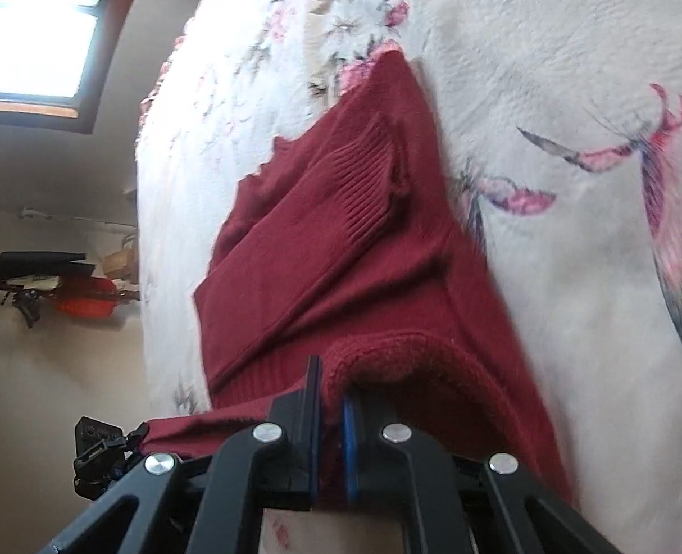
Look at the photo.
Determine the distance from point (133, 131) to point (87, 79). Measure in m. Approximately 0.52 metres.
Which one is farther, camera-wise: point (58, 254) or point (331, 254)? Point (58, 254).
Could you estimate how far point (123, 240) is from the camera, in m? Approximately 2.47 metres.
Compute the depth of point (87, 79) in camera coordinates. Measure in m. Approximately 1.34 metres.
Tell me the distance from the viewpoint to point (176, 187). Measure in m. Approximately 0.78 metres.
